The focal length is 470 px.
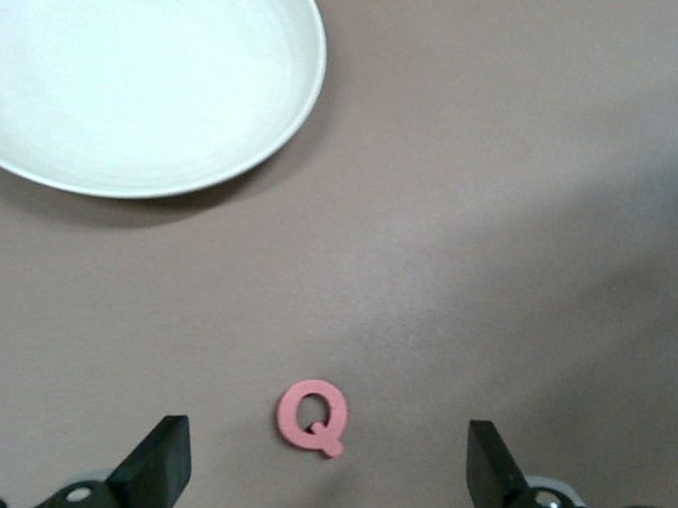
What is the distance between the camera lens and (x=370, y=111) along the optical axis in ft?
0.970

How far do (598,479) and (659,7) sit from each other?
0.383m

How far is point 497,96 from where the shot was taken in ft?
1.053

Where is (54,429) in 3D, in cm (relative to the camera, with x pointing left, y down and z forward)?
(12.4, 7.7, 20.7)

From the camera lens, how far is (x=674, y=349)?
11.26 inches

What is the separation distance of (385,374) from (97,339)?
0.459 feet

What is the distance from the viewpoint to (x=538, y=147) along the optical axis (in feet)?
1.032

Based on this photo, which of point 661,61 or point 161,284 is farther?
point 661,61

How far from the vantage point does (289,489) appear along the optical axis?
0.714ft

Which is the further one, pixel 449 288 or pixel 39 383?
pixel 449 288

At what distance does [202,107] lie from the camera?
0.887ft

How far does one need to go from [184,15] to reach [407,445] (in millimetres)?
277

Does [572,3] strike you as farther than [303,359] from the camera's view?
Yes

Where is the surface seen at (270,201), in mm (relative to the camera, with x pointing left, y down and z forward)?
(37, -29, 262)

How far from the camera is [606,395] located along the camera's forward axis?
26.6 centimetres

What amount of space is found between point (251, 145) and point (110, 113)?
0.248ft

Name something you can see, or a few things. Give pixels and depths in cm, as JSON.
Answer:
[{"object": "cream plate", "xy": [136, 78], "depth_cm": 26.8}]

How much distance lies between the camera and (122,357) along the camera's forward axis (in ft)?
0.728
